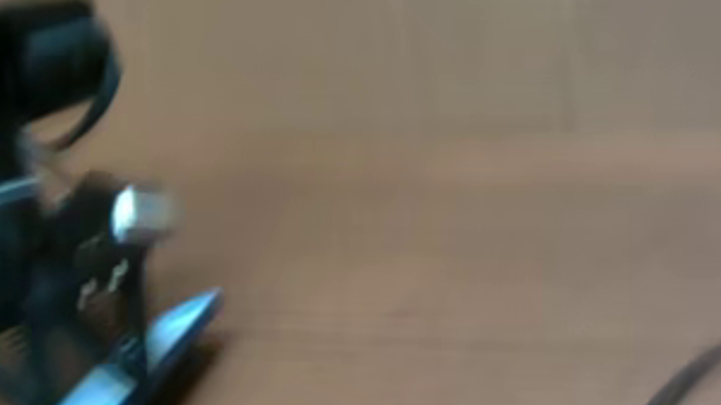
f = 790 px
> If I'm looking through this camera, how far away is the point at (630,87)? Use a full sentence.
Looking through the camera, the point at (630,87) is about 60.2 centimeters away.
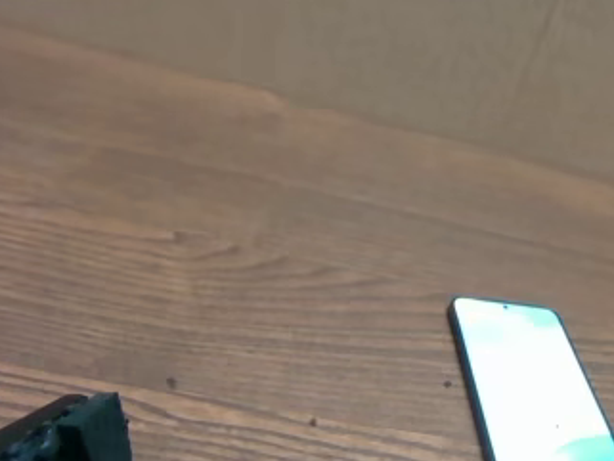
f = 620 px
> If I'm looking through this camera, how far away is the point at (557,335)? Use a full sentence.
Looking through the camera, the point at (557,335) is about 36.8 centimeters away.
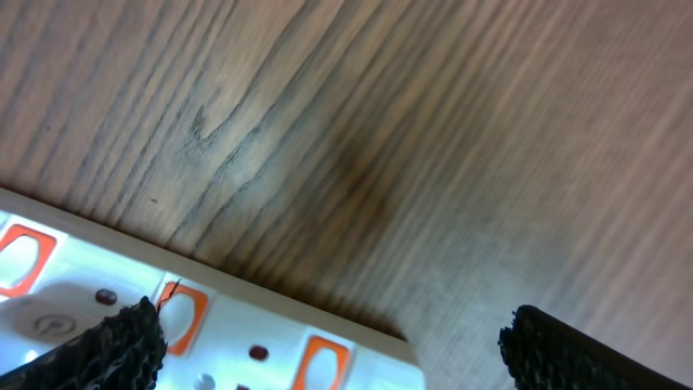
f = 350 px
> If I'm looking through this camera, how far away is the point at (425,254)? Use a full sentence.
Looking through the camera, the point at (425,254) is about 14.6 centimeters away.
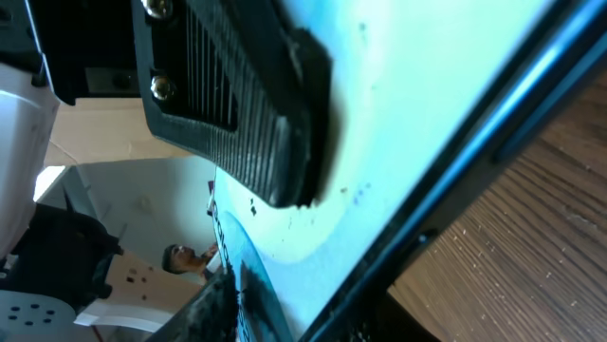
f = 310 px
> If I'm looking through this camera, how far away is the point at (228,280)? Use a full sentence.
Looking through the camera, the point at (228,280) is about 8.0 centimeters away.
